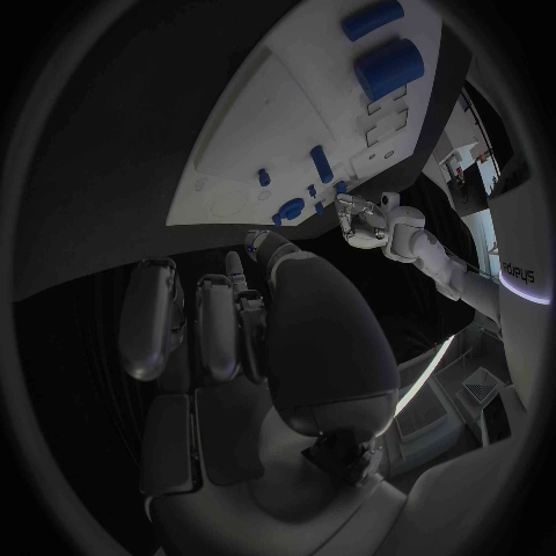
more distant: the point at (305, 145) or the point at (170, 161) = The point at (305, 145)
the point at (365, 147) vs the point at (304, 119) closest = The point at (304, 119)
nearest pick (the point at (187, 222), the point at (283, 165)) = The point at (283, 165)
